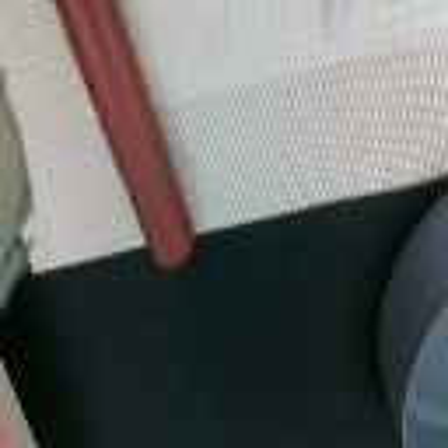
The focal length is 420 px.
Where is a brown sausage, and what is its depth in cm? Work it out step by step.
Location: (96, 29)
Edges: (108, 137), (154, 120)
Apparent size = sqrt((154 - 108)^2 + (137 - 120)^2) = 49 px
Physical size ≈ 1.8 cm
Distance = focal length * physical size / apparent size = 420 * 1.8 / 49 = 15.4 cm
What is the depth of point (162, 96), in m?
0.170
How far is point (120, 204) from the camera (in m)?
0.188
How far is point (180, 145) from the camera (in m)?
0.176
